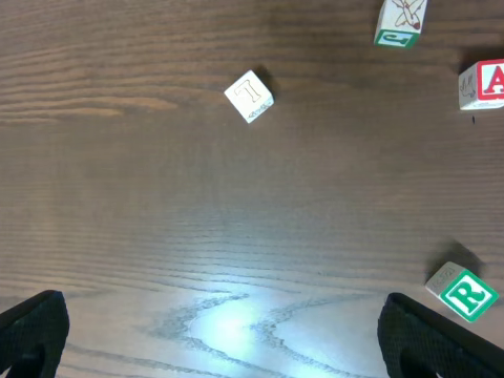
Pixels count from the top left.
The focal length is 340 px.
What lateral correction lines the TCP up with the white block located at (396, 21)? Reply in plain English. 13.8 cm right to line up with the white block located at (396, 21).
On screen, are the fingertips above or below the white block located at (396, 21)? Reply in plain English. In the image, the fingertips are below the white block located at (396, 21).
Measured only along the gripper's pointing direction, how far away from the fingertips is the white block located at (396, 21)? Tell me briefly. 22.4 cm in the pointing direction.
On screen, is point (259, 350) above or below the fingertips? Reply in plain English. In the photo, point (259, 350) is below the fingertips.
